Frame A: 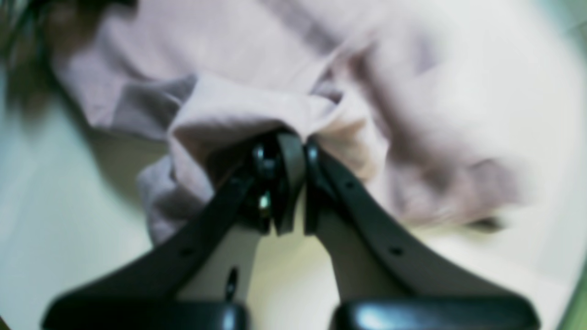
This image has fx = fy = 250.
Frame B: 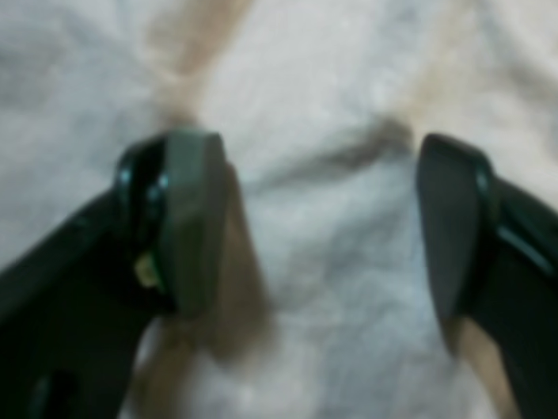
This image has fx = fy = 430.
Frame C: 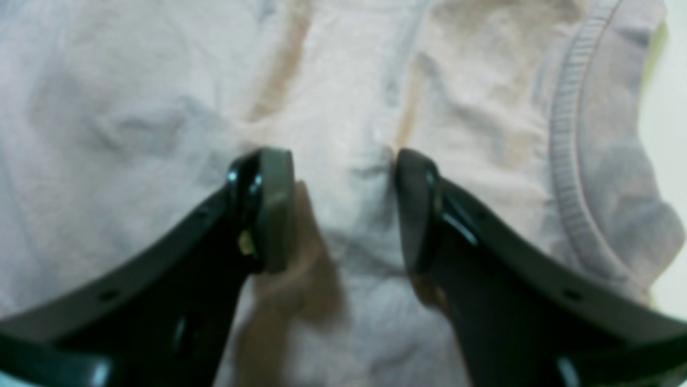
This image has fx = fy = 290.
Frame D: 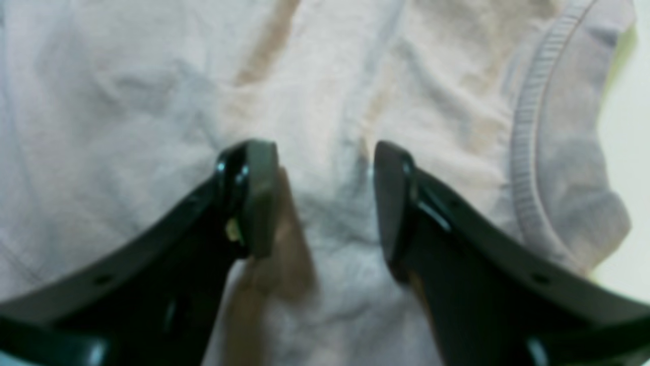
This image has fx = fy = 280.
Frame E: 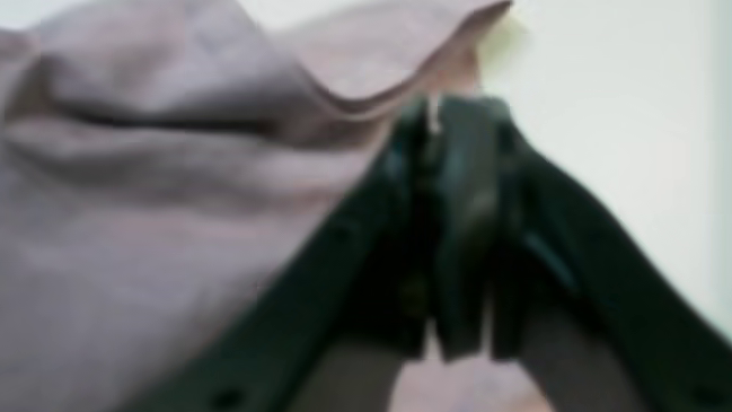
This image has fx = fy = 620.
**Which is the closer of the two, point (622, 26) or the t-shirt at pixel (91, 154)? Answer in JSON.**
{"result": "t-shirt at pixel (91, 154)"}

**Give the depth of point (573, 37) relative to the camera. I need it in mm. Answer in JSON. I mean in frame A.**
{"result_mm": 349}

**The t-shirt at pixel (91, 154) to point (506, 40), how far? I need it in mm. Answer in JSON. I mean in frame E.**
{"result_mm": 156}

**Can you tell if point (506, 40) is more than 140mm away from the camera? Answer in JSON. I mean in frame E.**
{"result": true}

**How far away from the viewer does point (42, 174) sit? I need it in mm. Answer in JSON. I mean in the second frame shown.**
{"result_mm": 148}

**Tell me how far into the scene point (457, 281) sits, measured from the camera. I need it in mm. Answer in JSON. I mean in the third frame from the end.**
{"result_mm": 83}

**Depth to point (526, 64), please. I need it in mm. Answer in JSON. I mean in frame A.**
{"result_mm": 317}

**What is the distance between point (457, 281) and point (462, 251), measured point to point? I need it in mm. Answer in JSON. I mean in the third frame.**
{"result_mm": 10}

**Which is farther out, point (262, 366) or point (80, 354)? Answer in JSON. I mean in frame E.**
{"result": "point (80, 354)"}

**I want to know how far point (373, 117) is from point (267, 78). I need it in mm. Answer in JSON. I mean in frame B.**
{"result_mm": 39}

